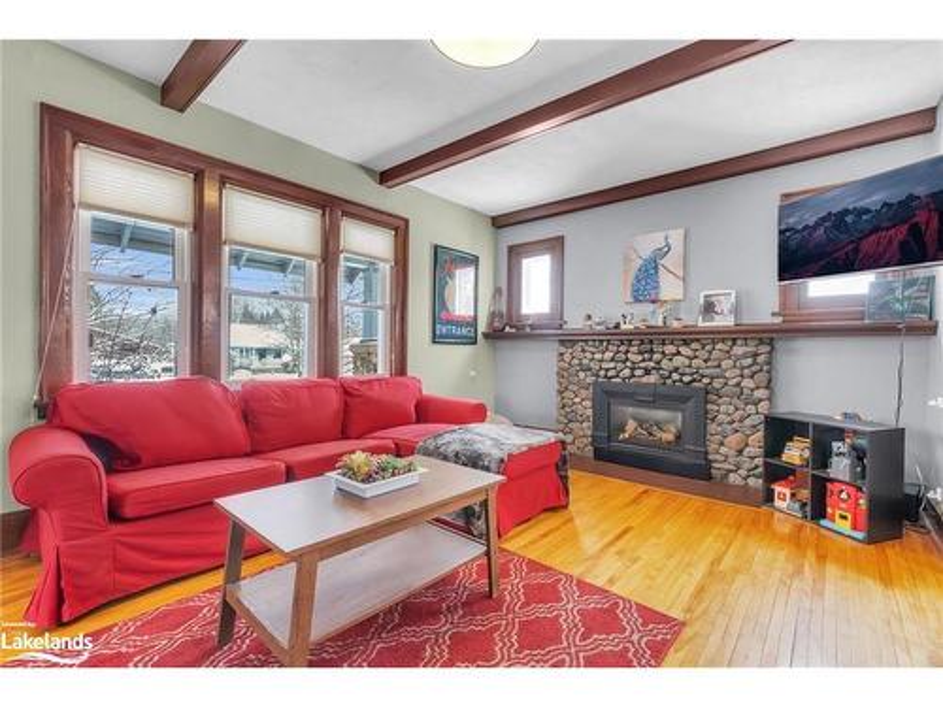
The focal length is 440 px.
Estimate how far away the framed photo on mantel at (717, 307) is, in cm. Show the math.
Edge pixels: (698, 310), (736, 310)
Real size ≈ 31.4 cm
Apparent size = 736 − 698 = 38 px
Distance = focal length × real size / apparent size = 440 × 31.4 / 38 = 363.6 cm
